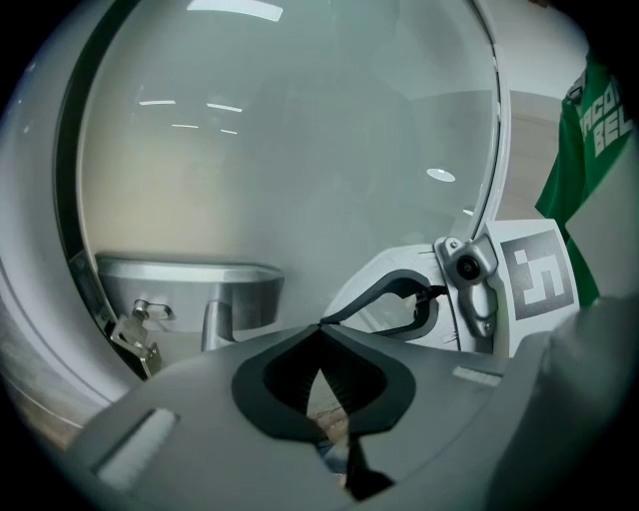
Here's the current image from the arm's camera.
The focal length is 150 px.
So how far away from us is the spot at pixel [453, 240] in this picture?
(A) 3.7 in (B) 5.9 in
(A) 3.7 in
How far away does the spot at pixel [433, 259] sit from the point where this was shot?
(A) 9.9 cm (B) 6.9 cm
(A) 9.9 cm
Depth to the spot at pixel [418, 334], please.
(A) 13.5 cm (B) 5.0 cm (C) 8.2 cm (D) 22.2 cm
(C) 8.2 cm
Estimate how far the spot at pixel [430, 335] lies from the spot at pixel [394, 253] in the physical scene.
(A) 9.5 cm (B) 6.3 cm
(B) 6.3 cm
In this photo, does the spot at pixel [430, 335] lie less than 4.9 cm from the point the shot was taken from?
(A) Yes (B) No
(B) No
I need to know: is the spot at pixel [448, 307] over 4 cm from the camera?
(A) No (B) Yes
(B) Yes
